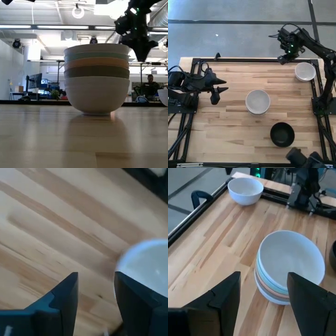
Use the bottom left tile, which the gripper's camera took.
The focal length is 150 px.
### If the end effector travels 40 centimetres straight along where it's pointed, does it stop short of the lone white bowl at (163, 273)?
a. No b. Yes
a

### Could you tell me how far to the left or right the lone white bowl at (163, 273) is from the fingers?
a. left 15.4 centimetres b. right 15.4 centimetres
b

